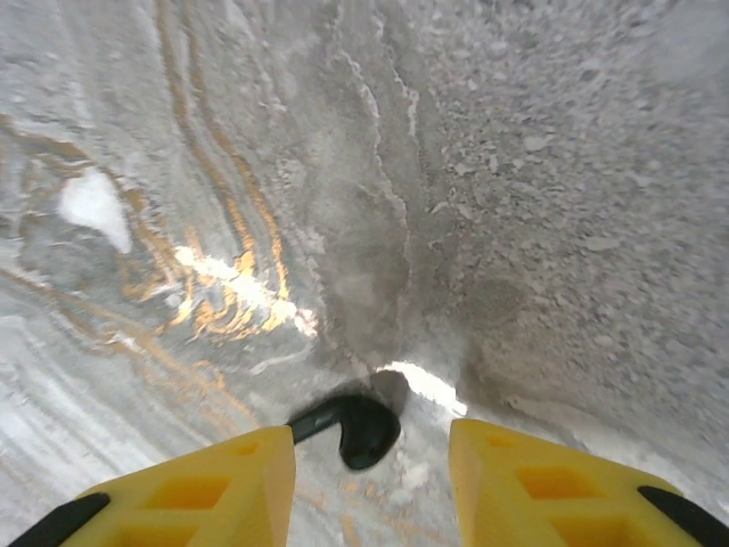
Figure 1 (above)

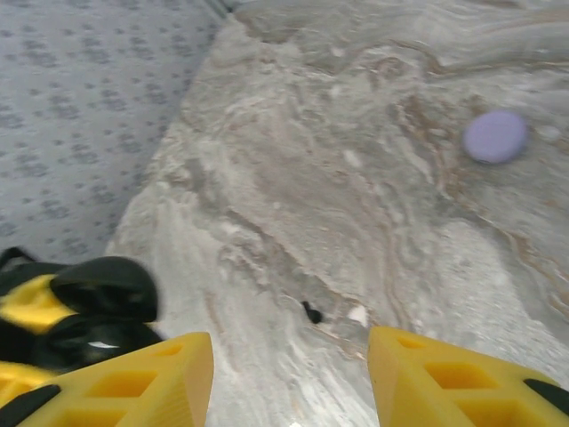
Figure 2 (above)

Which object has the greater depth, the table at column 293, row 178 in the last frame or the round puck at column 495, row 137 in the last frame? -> table
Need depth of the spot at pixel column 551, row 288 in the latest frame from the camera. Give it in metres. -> 0.262
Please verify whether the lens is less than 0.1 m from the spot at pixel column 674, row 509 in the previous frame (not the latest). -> Yes.
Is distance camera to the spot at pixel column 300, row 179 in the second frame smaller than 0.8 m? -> Yes.
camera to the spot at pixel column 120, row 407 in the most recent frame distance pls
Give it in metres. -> 0.058
